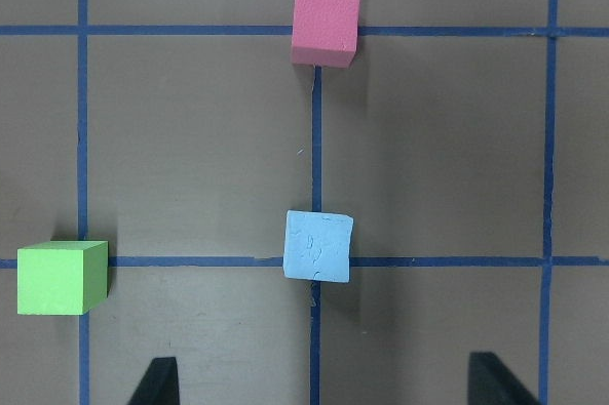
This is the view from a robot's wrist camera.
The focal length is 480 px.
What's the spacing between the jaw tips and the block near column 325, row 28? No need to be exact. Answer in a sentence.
I'd put it at 13 in.

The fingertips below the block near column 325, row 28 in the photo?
Yes.

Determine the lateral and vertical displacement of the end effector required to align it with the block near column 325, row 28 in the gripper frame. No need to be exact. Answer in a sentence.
Go 1 in to the right and 7 in up.

